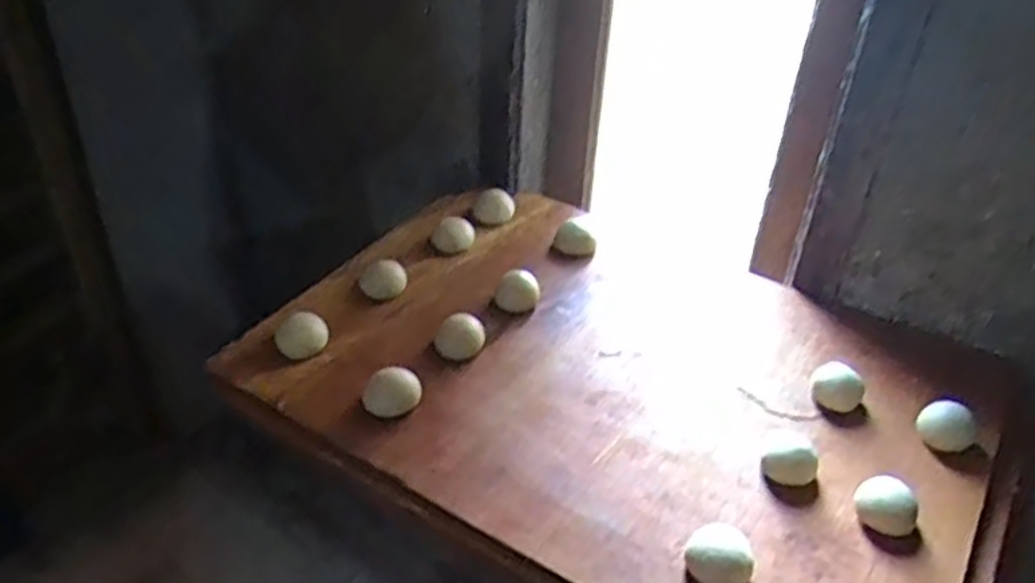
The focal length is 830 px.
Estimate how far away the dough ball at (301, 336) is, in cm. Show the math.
Edge pixels: (273, 336), (329, 336)
True size ≈ 4.9 cm
Apparent size = 329 − 273 = 56 px
Distance from the camera = focal length × true size ÷ apparent size = 830 × 4.9 ÷ 56 = 72.6 cm
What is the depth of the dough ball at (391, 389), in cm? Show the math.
Edge pixels: (361, 394), (422, 394)
True size ≈ 4.9 cm
Apparent size = 422 − 361 = 61 px
Distance from the camera = focal length × true size ÷ apparent size = 830 × 4.9 ÷ 61 = 66.7 cm
